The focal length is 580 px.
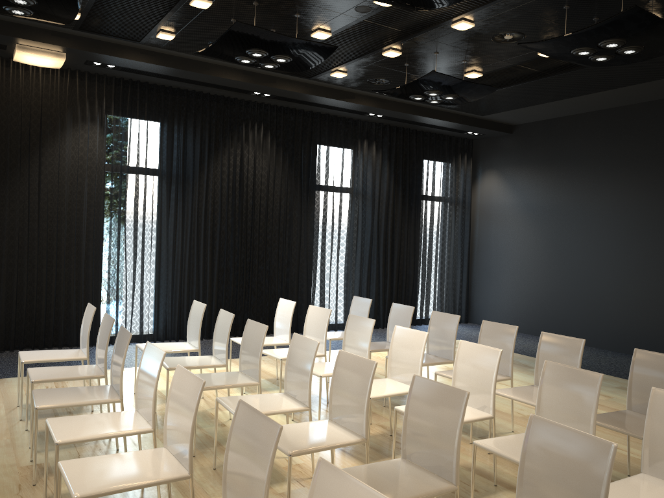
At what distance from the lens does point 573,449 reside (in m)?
2.08

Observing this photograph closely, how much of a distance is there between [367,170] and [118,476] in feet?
25.1

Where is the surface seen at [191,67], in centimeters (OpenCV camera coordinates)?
(-174, -225, 712)

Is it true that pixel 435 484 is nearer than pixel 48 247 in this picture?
Yes

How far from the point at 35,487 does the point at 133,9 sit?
4394mm

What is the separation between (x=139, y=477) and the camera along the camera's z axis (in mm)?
2476

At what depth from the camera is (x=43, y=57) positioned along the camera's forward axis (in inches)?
254

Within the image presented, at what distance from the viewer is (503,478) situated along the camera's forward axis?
3768 mm

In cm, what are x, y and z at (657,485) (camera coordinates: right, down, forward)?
(148, 108, 262)

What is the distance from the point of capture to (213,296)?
8.15m

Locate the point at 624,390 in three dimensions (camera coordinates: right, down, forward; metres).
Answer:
(3.17, 1.54, 6.25)

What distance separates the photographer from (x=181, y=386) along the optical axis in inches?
109

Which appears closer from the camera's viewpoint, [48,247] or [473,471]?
[473,471]

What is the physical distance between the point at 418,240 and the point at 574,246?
2528 millimetres

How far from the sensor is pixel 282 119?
863cm

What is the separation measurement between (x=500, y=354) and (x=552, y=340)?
96cm

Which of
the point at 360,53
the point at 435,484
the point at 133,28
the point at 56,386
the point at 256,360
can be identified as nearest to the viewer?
the point at 435,484

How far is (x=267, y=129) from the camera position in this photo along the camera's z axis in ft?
28.0

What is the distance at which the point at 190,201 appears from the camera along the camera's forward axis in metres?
7.89

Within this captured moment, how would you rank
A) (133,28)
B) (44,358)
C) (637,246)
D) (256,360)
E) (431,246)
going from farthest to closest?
(431,246) > (637,246) > (133,28) > (44,358) > (256,360)

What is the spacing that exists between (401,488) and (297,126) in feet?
23.2

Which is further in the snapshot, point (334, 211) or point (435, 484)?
point (334, 211)

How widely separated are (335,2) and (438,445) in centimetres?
410
